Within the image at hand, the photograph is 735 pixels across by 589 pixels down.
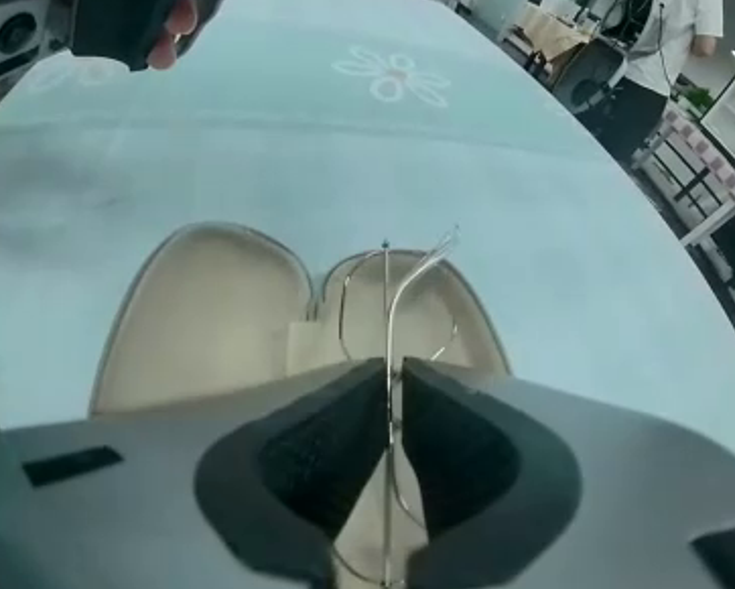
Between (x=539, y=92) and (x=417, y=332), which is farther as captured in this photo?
(x=539, y=92)

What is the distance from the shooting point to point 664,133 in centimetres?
164.0

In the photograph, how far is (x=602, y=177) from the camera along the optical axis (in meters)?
0.323

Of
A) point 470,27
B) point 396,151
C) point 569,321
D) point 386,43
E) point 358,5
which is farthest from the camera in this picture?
point 470,27

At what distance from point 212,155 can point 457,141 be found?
23.0cm

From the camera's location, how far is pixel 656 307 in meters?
0.237

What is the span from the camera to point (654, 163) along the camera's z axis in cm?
211.2

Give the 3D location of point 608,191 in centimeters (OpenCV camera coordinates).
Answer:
(30.8, -11.5, 30.9)

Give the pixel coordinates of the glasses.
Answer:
[390,348]

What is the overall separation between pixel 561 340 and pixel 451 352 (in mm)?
88

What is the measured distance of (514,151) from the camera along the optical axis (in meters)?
0.293

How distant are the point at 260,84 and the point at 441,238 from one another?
0.767 feet

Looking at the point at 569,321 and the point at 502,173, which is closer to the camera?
the point at 569,321

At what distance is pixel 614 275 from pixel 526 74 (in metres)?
0.473

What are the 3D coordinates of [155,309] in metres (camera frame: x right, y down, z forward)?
(-0.109, 0.012, 0.146)

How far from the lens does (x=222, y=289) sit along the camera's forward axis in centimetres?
16.1

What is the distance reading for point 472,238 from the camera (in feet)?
0.725

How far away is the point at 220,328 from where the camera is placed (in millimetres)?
154
